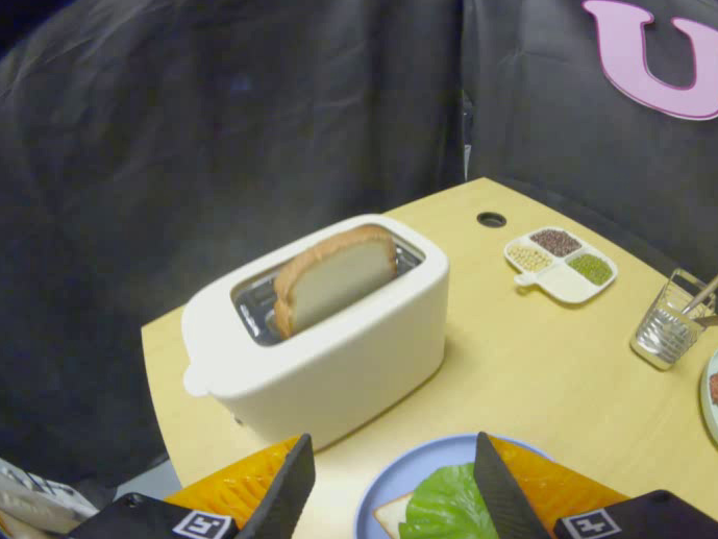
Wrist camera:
Of the surface at (446, 486) and the surface at (155, 245), which one is farther from the camera? Tell me briefly.
=> The surface at (155, 245) lies farther out.
Camera-to-surface at (407, 79) range? Tell me briefly.
=> Roughly 63.4 centimeters from the viewpoint.
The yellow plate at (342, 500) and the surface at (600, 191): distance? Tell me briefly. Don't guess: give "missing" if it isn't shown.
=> missing
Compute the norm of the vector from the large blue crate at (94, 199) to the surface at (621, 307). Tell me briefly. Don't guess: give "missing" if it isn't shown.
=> missing
Any white toaster in view? True or false?
=> true
